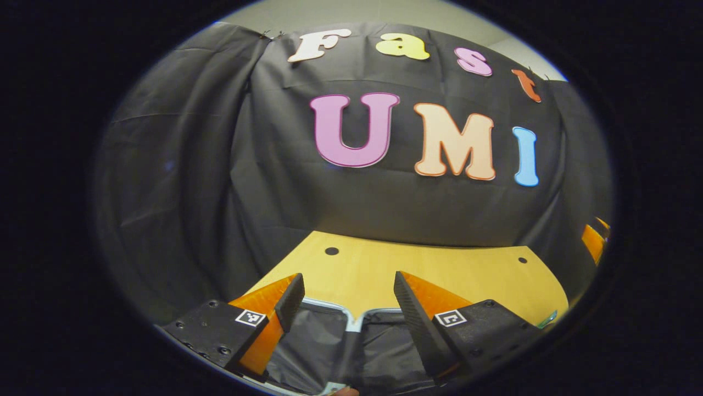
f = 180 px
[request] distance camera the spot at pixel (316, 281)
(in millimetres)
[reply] Its depth is about 456 mm.
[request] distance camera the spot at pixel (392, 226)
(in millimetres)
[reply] Its depth is about 645 mm.
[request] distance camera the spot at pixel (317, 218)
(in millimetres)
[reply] Its depth is about 707 mm.
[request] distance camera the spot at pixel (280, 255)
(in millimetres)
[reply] Its depth is about 818 mm.
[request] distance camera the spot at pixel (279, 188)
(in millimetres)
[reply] Its depth is about 682 mm.
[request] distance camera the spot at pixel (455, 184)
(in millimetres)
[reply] Its depth is about 536 mm.
